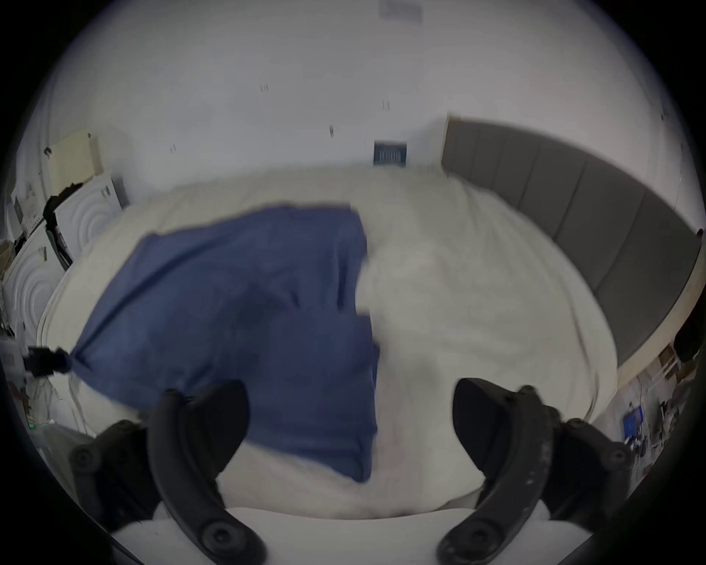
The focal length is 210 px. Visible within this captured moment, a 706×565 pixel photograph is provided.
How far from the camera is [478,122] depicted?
55.2 cm

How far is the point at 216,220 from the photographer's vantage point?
45.9 cm

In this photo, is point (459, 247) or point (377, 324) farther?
point (459, 247)

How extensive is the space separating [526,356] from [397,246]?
27.4 cm

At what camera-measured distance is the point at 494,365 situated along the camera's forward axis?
0.668ft

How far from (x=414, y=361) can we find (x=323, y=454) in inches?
5.36

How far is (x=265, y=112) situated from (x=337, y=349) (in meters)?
1.168

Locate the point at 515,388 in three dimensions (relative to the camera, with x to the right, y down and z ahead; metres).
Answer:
(0.192, 0.125, 0.177)

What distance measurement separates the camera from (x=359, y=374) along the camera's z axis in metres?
0.199

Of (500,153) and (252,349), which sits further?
(500,153)

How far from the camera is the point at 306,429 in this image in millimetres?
159

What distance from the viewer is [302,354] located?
216 millimetres

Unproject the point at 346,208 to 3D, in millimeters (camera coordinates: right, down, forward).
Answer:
(-15, -162, 432)

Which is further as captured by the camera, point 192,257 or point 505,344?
point 192,257

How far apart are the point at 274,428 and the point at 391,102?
4.109ft

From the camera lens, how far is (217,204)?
54.8cm

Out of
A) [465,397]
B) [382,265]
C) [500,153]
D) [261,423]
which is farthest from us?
[500,153]

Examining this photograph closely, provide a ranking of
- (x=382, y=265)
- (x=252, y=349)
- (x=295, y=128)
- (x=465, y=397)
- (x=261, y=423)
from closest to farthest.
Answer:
1. (x=465, y=397)
2. (x=261, y=423)
3. (x=252, y=349)
4. (x=382, y=265)
5. (x=295, y=128)

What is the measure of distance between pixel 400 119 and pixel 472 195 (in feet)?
2.183

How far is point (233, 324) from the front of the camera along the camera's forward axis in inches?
9.48

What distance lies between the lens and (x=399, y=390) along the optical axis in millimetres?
194

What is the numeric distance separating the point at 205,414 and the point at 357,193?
0.582 metres

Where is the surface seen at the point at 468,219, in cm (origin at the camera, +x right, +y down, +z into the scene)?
(27.6, -15.3, 43.9)
